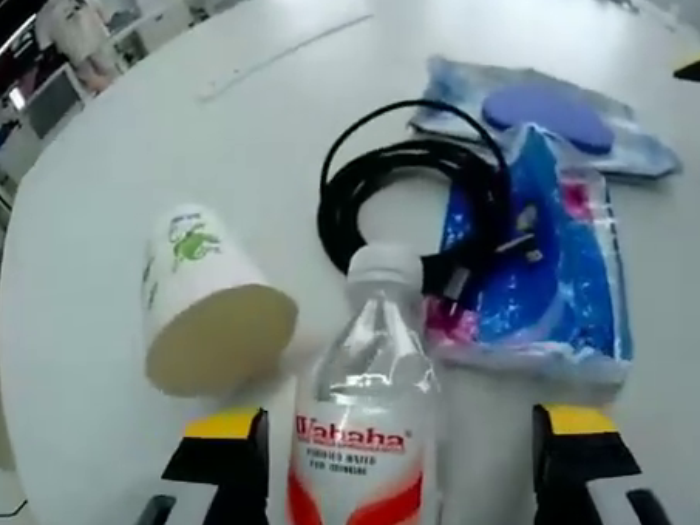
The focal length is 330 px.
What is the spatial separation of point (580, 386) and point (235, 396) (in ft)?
0.575

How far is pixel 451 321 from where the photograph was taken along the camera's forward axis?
13.9 centimetres

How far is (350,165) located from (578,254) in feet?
0.486

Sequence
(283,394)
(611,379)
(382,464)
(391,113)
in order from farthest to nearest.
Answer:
(391,113), (283,394), (611,379), (382,464)

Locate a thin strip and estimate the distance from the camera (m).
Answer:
[297, 47], 0.365 m

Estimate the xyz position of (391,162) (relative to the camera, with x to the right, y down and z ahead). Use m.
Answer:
(0.025, -0.062, 0.198)

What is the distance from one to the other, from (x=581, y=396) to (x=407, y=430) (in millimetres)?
101

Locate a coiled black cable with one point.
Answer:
[413,193]

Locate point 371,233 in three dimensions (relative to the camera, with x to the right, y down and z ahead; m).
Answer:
(0.012, -0.016, 0.188)

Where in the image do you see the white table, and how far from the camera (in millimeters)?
[251, 93], 313 millimeters

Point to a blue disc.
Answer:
(544,124)

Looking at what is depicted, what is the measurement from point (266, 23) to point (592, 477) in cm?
68.4

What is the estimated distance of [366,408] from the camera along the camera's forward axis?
3.56 inches

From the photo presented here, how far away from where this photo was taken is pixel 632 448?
9.6 centimetres

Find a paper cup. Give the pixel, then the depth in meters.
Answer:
(201, 306), 0.111 meters

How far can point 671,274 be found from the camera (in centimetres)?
13.3

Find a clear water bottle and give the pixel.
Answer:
(362,436)

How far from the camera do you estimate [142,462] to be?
0.142 metres

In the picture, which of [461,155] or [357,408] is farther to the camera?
[461,155]

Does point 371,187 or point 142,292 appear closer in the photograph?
point 142,292

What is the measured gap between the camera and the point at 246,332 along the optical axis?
131 mm

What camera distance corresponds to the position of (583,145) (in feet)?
0.607

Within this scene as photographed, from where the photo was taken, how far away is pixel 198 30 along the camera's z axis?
602 millimetres
